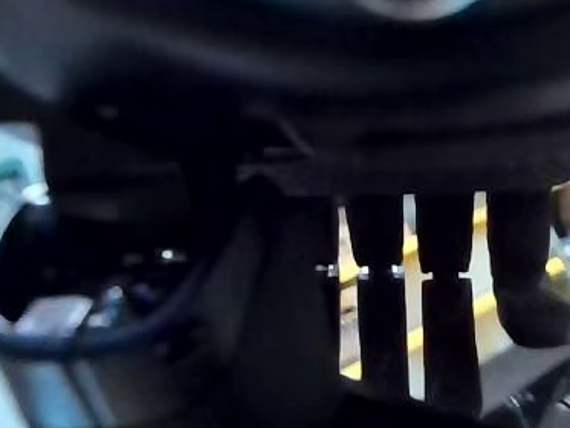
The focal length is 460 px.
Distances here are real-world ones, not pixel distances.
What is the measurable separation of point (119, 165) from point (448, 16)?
0.040m

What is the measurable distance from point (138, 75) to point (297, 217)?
0.082 ft

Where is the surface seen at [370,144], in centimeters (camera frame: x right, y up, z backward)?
(1.1, 0.9, -5.7)

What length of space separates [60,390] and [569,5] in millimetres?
67

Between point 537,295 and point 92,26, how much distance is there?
0.379 ft

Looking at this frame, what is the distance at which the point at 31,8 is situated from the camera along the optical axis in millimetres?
54

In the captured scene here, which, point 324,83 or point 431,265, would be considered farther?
point 431,265

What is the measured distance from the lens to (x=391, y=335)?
0.431 ft

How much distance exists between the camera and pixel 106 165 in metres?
0.057

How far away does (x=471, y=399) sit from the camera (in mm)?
111

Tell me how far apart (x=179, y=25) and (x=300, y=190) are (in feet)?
0.078

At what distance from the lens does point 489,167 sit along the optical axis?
0.194 feet

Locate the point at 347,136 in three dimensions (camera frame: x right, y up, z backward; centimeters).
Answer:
(0.8, 0.9, -5.7)

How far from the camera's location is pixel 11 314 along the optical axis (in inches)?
2.09

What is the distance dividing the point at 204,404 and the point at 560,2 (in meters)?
0.057

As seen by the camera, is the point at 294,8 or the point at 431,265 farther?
the point at 431,265

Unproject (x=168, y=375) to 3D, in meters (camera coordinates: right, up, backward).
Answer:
(-0.012, -0.017, -0.050)

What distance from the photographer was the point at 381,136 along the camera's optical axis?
56 mm

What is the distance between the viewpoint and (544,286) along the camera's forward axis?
117 millimetres

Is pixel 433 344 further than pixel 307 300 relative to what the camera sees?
Yes

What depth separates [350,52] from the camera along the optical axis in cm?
5.3
